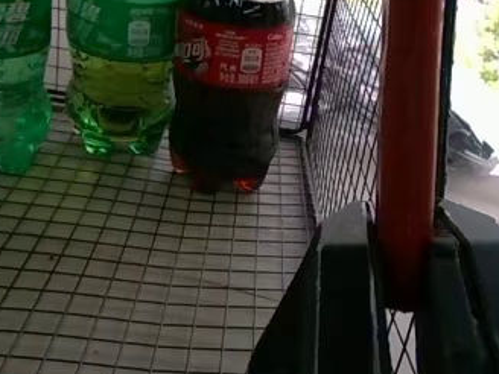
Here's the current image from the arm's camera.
A grasp on the red-and-white label seen at [242, 58] requires a jaw opening of about 1.3 inches.
The object referred to as the red-and-white label seen at [242, 58] is roughly 2.4 inches long.
